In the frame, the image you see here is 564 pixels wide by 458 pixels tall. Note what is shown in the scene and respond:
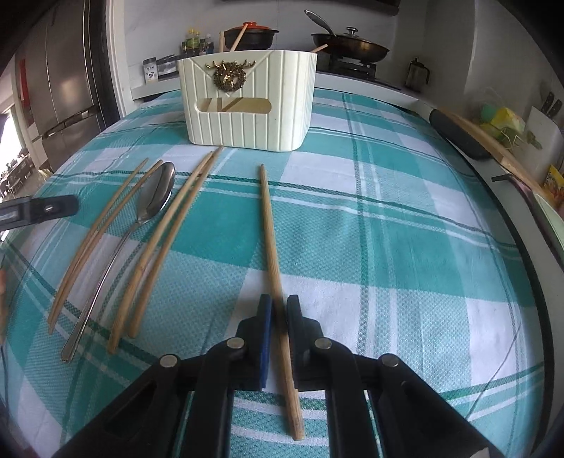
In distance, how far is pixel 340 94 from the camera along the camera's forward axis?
50.3 centimetres

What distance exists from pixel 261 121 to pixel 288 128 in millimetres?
32

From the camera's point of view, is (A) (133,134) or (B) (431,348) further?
(A) (133,134)

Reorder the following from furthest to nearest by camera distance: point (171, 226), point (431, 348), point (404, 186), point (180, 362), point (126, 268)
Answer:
point (404, 186) > point (171, 226) > point (126, 268) > point (431, 348) > point (180, 362)

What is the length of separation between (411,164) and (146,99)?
2.979 feet

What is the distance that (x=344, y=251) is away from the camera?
157 mm

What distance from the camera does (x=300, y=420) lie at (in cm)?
8.5

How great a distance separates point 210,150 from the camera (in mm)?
251

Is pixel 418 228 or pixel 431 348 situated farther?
pixel 418 228

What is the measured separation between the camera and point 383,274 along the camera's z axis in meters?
0.144

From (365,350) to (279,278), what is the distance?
72mm

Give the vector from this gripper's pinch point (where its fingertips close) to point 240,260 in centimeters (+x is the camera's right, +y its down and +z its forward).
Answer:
(-2.7, -2.5, 2.0)

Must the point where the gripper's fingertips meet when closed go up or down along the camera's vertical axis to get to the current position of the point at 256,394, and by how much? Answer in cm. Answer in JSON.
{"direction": "down", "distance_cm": 4.3}

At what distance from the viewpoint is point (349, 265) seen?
0.487 feet

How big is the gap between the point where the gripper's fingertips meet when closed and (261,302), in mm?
24

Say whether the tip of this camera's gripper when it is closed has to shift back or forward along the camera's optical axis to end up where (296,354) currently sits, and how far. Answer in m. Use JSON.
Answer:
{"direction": "back", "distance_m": 0.058}

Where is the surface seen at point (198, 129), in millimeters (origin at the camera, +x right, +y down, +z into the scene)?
(-104, -148, 242)

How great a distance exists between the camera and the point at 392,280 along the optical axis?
14.1cm

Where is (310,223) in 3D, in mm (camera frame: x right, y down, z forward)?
(25, -16, 174)

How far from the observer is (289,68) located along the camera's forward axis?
165mm

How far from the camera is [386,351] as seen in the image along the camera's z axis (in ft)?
0.356

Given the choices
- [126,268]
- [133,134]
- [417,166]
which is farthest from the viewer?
[133,134]

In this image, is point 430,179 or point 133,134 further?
point 133,134

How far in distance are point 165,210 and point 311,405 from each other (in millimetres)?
189

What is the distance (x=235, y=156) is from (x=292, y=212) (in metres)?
0.115

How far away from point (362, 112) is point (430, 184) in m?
0.282

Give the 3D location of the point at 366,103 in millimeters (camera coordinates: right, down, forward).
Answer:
(239, -382, 467)
